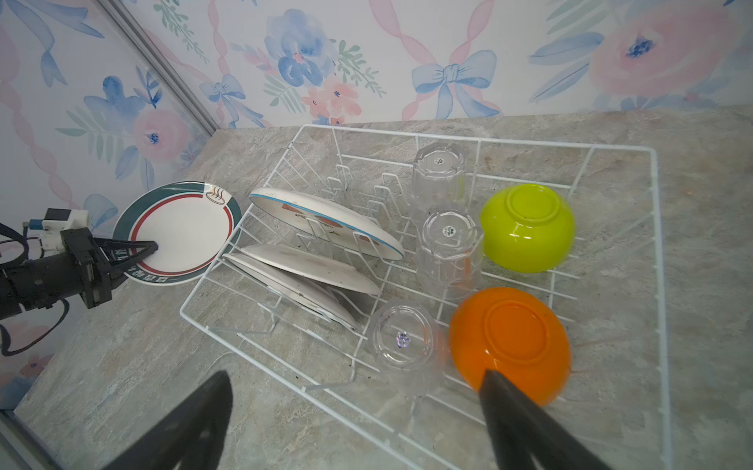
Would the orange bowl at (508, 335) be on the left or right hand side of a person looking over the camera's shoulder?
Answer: right
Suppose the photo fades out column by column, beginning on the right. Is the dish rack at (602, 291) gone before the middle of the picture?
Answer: yes
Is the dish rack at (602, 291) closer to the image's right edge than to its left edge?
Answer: yes
